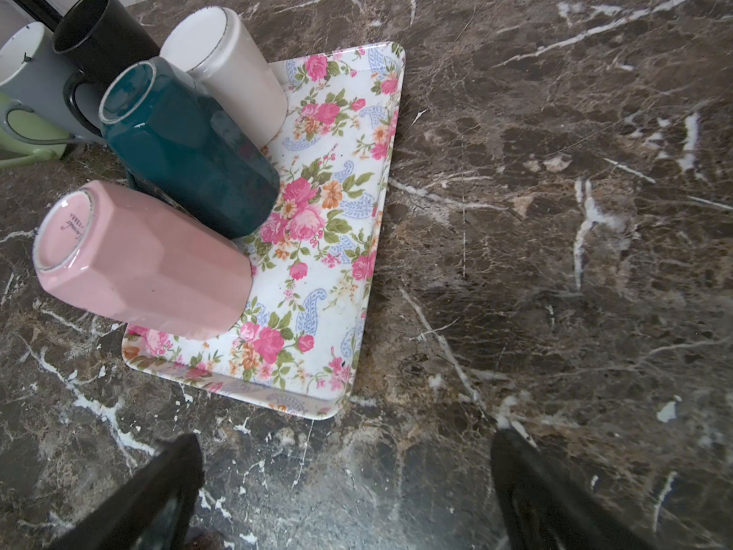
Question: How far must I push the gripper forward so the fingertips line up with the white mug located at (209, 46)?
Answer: 22.4 cm.

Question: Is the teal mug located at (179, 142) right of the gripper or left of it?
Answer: Left.

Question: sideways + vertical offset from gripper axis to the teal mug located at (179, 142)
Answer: Left: 10.5 cm, up: 6.9 cm.

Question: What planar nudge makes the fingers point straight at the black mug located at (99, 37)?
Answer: Left: 23.6 cm, up: 14.4 cm.

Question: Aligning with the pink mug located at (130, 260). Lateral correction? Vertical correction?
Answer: Left: 11.9 cm, up: 1.7 cm.

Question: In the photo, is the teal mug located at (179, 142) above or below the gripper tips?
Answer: Above.

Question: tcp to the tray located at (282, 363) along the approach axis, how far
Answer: 11.3 cm.

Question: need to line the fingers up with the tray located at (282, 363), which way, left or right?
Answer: Left.

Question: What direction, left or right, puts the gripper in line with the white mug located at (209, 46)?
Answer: Left.

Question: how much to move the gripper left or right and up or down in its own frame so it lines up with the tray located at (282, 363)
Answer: Left: 4.6 cm, down: 7.0 cm.

